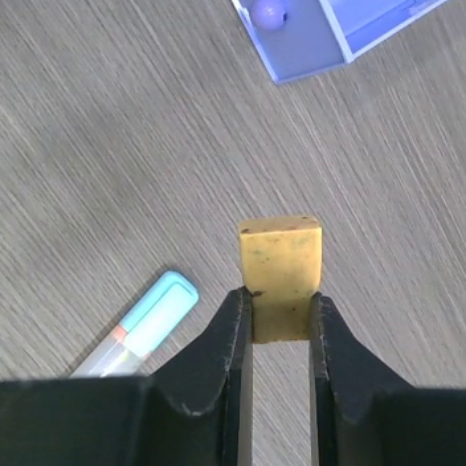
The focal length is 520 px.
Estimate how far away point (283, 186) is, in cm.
31.2
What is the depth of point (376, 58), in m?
0.33
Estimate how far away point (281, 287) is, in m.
0.14
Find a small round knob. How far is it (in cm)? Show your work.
Pixel: (268, 12)
Opposite edges: (250, 16), (283, 7)
Span in pixels = √((283 - 250)² + (16 - 7)²) = 34 px
True span ≈ 1.8 cm
Depth = focal length × true span / span in pixels = 520 × 1.8 / 34 = 27.5 cm
